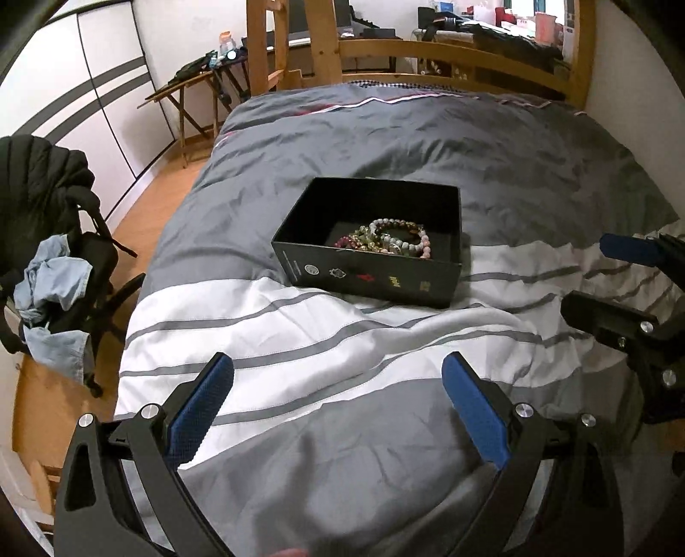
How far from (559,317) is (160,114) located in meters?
2.975

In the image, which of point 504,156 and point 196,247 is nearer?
point 196,247

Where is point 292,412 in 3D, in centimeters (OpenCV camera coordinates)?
(-4.0, 10.6, 19.9)

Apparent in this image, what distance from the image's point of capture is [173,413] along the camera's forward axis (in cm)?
6.4

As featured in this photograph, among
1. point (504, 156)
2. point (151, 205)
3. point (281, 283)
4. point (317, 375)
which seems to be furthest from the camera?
point (151, 205)

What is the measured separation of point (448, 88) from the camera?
71.3cm

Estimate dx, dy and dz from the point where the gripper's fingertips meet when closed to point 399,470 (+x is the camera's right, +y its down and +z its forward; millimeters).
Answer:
(32, 65, -17)

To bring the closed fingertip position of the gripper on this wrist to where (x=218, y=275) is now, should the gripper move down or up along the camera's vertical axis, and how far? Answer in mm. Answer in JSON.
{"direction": "up", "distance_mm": 45}

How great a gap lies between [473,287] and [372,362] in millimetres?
134

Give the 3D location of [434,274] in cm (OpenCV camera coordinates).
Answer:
(8.0, -0.8, 21.3)

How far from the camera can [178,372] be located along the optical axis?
0.698 feet

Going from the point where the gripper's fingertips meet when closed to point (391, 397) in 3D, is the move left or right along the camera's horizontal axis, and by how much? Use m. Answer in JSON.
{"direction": "right", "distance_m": 0.032}

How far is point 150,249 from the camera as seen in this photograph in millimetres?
1183

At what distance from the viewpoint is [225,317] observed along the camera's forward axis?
25.4cm

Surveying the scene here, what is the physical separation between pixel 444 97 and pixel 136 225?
185.1cm

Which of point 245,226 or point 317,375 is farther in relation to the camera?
point 245,226

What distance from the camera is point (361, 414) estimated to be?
0.148 m

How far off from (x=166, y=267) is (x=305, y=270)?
0.190m

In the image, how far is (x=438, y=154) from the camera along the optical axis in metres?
0.385

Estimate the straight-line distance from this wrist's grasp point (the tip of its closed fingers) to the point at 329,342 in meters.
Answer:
0.090

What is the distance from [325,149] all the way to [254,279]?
0.271 metres

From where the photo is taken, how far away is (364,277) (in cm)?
24.7

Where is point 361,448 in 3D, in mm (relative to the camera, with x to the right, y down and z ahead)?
(12, 92, 128)

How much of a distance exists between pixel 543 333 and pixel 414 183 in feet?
0.717

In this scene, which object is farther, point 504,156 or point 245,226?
point 504,156

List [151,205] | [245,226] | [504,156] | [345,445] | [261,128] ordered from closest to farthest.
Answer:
[345,445] < [245,226] < [504,156] < [261,128] < [151,205]

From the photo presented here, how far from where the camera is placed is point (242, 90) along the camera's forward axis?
1.485 metres
